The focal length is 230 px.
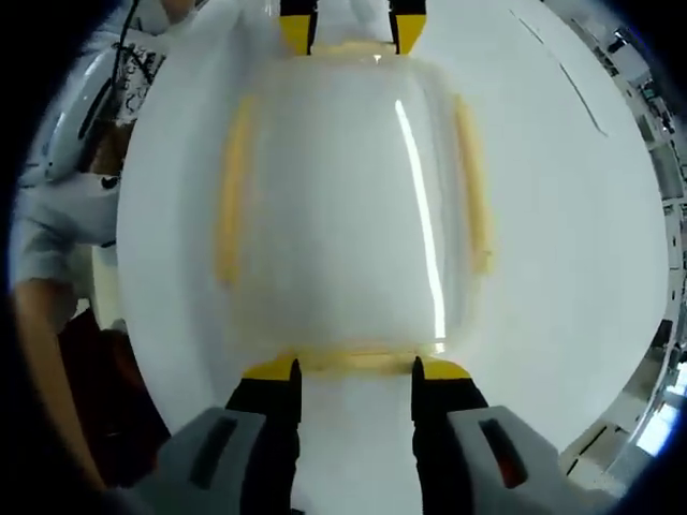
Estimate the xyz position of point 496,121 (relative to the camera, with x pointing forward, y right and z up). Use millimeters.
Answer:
(121, 105, 105)

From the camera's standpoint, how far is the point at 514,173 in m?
0.12

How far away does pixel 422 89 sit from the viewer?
0.12 metres

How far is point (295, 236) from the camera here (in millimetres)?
119

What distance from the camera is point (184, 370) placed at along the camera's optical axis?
11.7 centimetres

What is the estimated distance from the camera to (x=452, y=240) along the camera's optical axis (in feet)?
0.39

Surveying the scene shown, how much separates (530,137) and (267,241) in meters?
0.21

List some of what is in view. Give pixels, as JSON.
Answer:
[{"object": "white round table", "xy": [558, 215]}]

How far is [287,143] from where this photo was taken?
0.389ft

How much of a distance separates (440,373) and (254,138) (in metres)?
0.17

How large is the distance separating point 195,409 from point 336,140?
221mm

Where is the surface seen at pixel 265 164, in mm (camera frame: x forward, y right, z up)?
(118, -54, 58)

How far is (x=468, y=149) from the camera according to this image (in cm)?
12.0

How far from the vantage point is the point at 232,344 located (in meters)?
0.12

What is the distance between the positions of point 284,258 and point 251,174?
0.06m
